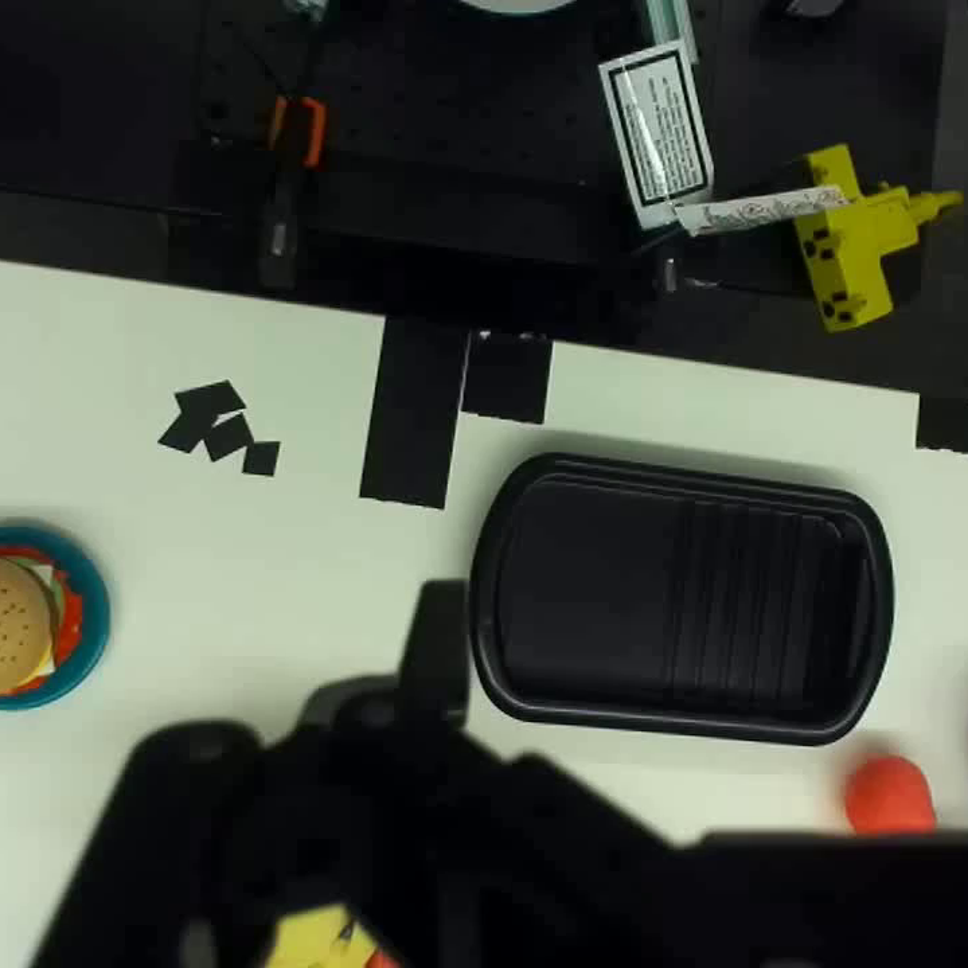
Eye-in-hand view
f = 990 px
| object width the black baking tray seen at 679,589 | 0.153 m |
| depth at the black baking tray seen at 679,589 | 0.602 m |
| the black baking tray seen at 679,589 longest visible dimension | 0.255 m |
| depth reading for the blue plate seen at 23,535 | 0.540 m |
